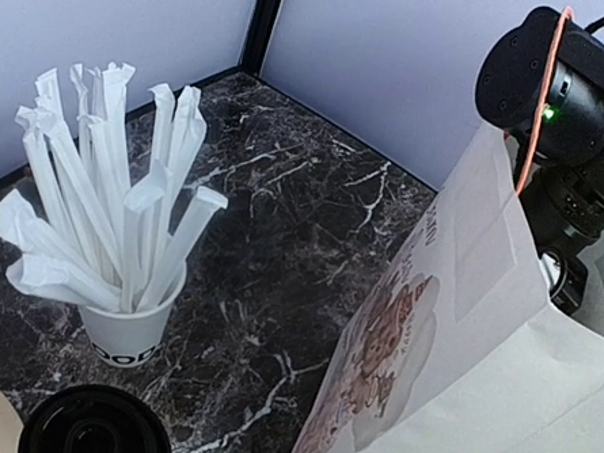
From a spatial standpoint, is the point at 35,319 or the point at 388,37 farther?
the point at 388,37

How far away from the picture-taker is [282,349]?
1.413ft

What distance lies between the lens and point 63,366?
1.140ft

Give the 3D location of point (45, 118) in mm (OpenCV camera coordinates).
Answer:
(-148, -65, 239)

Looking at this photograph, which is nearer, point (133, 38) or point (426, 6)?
point (133, 38)

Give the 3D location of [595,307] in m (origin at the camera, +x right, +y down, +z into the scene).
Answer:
(0.212, 0.054, 0.287)

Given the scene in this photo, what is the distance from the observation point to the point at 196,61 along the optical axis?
0.70 meters

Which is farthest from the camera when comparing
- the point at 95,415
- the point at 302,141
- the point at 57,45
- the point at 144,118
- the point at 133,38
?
the point at 302,141

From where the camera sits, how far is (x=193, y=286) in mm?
447

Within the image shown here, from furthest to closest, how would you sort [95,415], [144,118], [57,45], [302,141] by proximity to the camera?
[302,141] → [144,118] → [57,45] → [95,415]

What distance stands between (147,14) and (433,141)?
1.556 feet

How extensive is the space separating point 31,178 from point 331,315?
37.5 centimetres

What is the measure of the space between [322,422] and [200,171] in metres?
0.35

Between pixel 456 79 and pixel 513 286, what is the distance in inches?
22.58

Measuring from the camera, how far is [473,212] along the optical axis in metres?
0.23

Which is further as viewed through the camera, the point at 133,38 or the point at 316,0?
the point at 316,0

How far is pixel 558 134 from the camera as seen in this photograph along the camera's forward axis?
0.688 feet

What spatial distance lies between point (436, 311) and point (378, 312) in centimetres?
10.5

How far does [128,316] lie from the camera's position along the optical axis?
28.5 cm

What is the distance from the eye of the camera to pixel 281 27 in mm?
770

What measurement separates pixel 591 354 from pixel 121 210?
0.28 meters

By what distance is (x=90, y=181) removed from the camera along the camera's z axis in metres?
0.28

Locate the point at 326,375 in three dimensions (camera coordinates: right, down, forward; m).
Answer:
(0.024, 0.136, 0.415)
